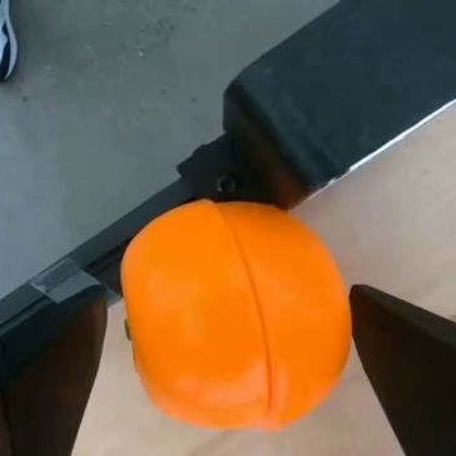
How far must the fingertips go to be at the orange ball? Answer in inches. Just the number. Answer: 1.3
